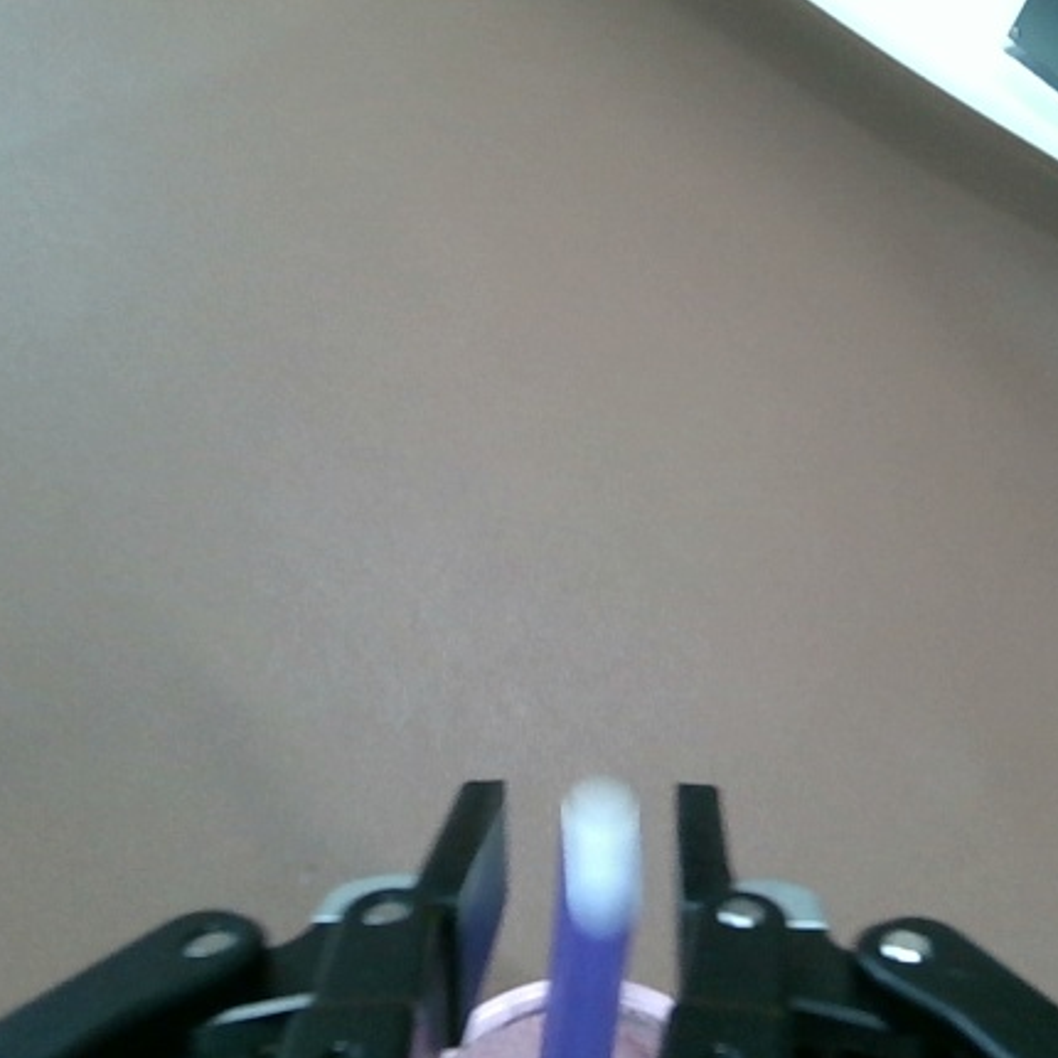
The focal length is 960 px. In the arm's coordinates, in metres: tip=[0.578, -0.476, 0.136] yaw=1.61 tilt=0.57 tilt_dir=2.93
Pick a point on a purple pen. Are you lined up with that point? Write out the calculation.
Purple pen: at (586, 950)
Where the gripper would land: (587, 841)
Error right in the picture ≈ -0.001 m
Error up in the picture ≈ -0.017 m
Picture right, in the arm's axes = (cos(yaw), sin(yaw)) = (cos(1.61), sin(1.61)) = (-0.039, 0.999)
Picture up, in the arm's axes = (-sin(yaw), cos(yaw)) = (-0.999, -0.039)
Move = error right × picture right + error up × picture up = -0.001 × (-0.039, 0.999) + (-0.017) × (-0.999, -0.039) = (0.017, 0.000) m
Goal = tip + move = (0.578, -0.476) + (0.017, 0.000) = (0.595, -0.476) m
Length of the move = √(0.017² + 0.000²) = 0.017 m
Lined up (within 0.02 m)? 0.017 < 0.02, so yes
